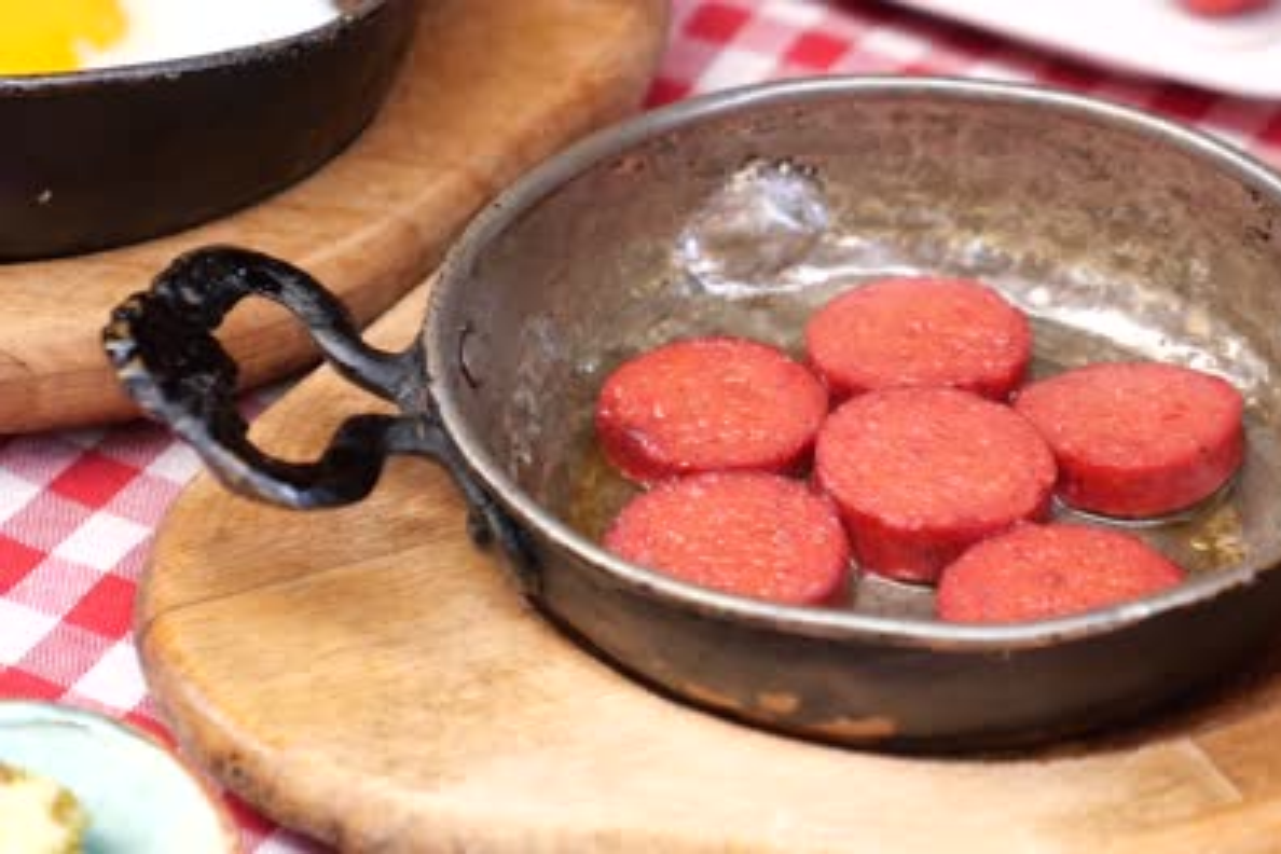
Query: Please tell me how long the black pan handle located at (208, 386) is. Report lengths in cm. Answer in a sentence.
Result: The span of the black pan handle located at (208, 386) along its longest direction is 7.2 cm.
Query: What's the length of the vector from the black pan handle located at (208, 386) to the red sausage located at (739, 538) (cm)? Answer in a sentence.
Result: A string stretched from the black pan handle located at (208, 386) to the red sausage located at (739, 538) would measure 9.3 cm.
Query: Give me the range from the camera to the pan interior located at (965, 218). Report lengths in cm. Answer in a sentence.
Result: From where the picture was taken, the pan interior located at (965, 218) is about 66.2 cm away.
